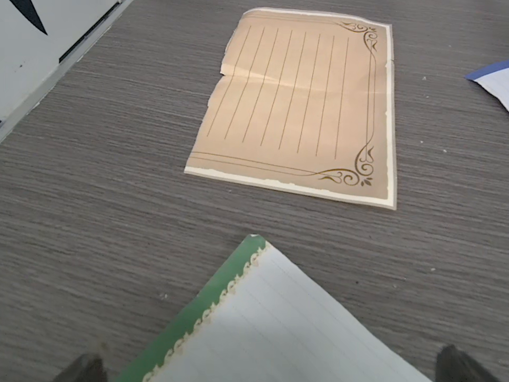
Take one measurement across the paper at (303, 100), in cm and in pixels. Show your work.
True size ≈ 12.8 cm
Opposite edges: (216, 85), (393, 116)
Size in pixels = √((393 − 216)² + (116 − 85)²) = 180 px
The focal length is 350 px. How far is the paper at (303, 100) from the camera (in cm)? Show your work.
Distance = focal length × true size / size in pixels = 350 × 12.8 / 180 = 24.9 cm
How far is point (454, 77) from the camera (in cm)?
27.6
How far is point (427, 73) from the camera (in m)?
0.278
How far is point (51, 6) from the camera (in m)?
0.345
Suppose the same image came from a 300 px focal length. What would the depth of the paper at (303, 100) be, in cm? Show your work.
Distance = focal length × true size / size in pixels = 300 × 12.8 / 180 = 21.3 cm
